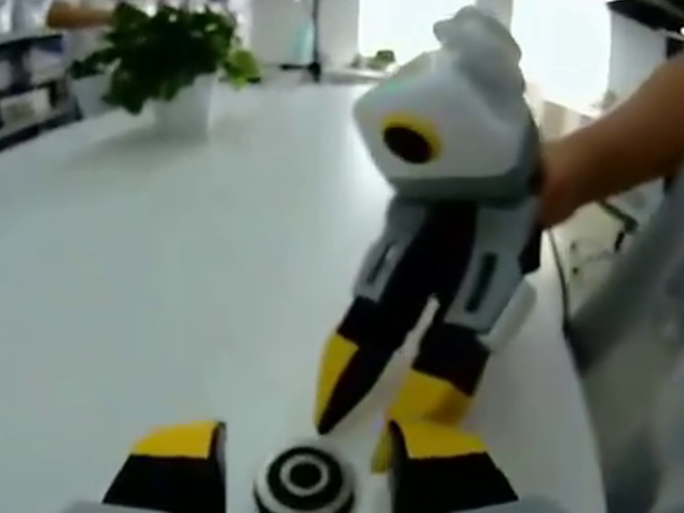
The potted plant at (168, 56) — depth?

The z-distance from the camera to the potted plant at (168, 56) is 557mm.

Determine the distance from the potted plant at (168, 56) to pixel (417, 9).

A straight line from the potted plant at (168, 56) to pixel (417, 9) would be 5026mm long.

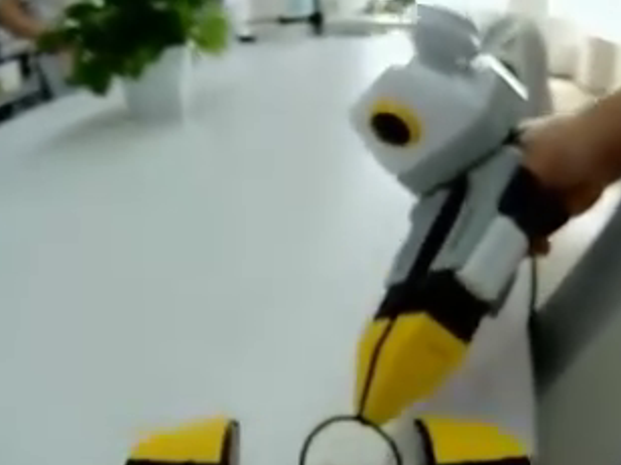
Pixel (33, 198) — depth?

The z-distance from the camera to pixel (33, 198) is 484mm.

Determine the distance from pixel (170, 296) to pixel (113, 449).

A straight line from pixel (170, 296) to pixel (113, 449) would be 135mm long.

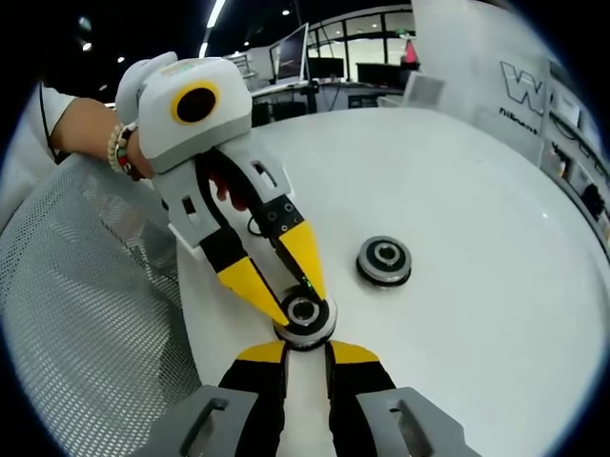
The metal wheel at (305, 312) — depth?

The z-distance from the camera to the metal wheel at (305, 312) is 119mm.

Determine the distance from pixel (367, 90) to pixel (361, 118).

A straight line from pixel (367, 90) to pixel (361, 118) would be 1749mm long.

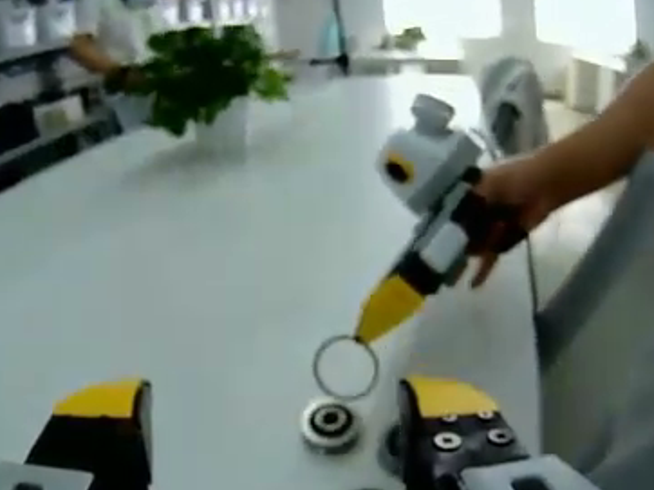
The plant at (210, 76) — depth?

The z-distance from the camera to the plant at (210, 76) is 705mm.

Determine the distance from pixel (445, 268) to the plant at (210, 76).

A straight line from pixel (445, 268) to the plant at (210, 76) would be 659mm long.

